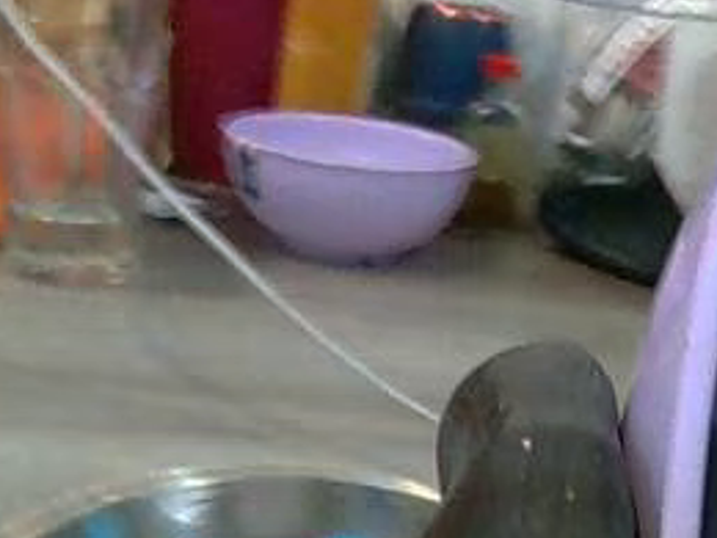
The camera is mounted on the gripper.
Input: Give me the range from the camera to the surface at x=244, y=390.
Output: Roughly 458 millimeters.
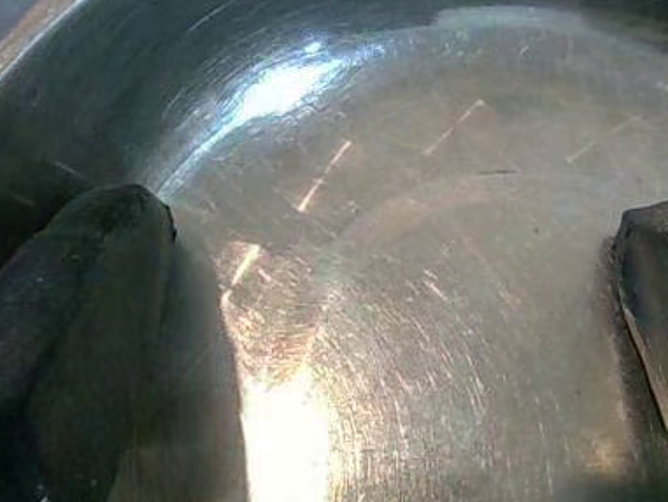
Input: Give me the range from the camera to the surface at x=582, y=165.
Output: Roughly 114 millimeters.
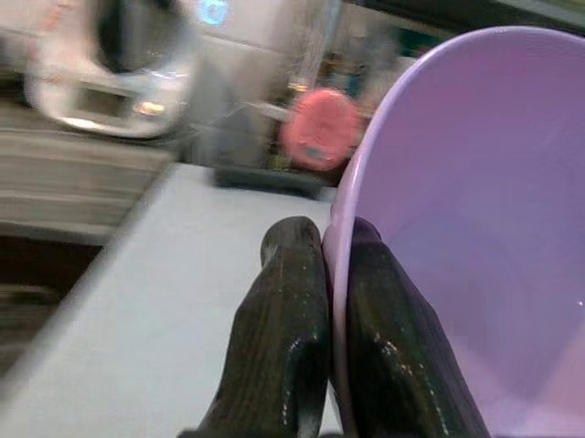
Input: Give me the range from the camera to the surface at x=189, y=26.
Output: Roughly 819 millimeters.
